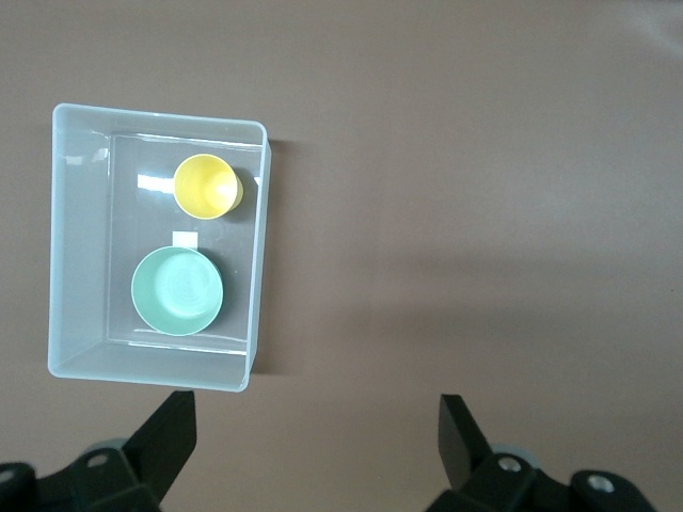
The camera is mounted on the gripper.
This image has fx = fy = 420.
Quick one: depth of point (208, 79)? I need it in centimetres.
approx. 55.8 centimetres
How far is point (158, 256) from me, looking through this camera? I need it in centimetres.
approx. 56.3 centimetres
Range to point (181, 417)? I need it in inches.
approx. 5.4 inches
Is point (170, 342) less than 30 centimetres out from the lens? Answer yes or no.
no
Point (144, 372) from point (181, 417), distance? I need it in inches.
approx. 17.0 inches
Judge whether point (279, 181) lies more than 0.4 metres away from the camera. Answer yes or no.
yes
